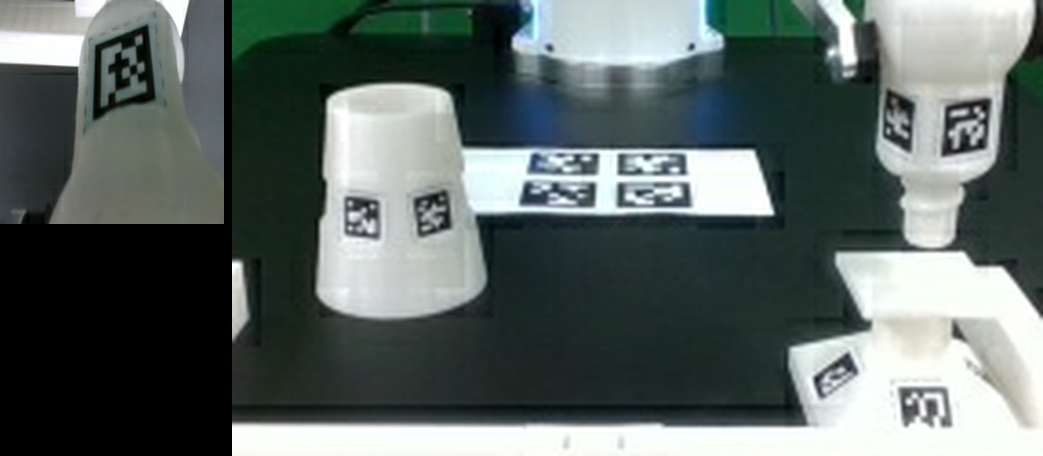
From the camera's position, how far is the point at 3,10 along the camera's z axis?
0.20m

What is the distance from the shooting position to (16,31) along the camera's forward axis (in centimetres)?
19.0

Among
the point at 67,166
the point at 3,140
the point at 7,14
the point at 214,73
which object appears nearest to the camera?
the point at 7,14

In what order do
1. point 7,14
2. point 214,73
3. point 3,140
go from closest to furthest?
1. point 7,14
2. point 214,73
3. point 3,140

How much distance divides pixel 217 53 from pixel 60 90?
18.2 centimetres

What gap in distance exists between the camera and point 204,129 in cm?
30.8

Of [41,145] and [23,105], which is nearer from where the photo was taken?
[23,105]

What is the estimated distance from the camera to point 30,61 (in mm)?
201

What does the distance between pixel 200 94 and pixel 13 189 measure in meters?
0.27

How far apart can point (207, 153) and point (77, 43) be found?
9.14 inches

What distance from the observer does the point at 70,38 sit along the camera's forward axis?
0.640 feet

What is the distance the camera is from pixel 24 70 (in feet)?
0.81

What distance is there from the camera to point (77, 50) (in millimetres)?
200

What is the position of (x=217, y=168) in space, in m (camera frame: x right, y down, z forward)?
(0.168, 0.050, 0.351)

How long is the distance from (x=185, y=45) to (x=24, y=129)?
20.1 centimetres

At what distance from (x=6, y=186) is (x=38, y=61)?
0.18 m

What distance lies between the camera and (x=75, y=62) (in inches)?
8.09

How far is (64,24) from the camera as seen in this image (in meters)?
0.20

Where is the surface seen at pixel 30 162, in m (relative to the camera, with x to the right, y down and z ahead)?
(-0.112, 0.039, 0.315)

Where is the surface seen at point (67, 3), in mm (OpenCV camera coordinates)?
(-42, -57, 212)

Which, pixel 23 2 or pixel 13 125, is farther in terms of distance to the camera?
pixel 13 125

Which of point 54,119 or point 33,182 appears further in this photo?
point 33,182

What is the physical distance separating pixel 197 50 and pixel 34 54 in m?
0.17
